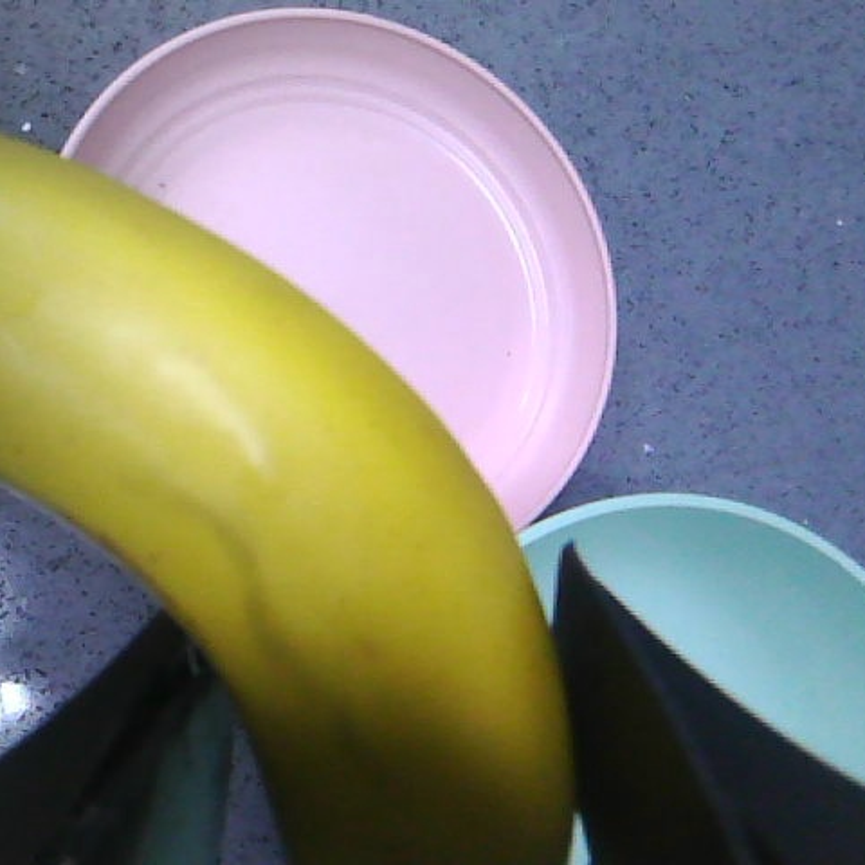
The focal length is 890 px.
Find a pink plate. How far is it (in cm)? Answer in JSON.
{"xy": [334, 143], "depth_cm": 32.4}
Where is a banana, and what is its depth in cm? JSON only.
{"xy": [2, 305], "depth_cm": 8.9}
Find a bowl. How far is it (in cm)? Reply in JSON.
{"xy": [755, 599], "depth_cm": 27.4}
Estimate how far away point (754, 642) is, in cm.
28.8
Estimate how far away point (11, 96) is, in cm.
29.7
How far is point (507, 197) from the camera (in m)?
0.336
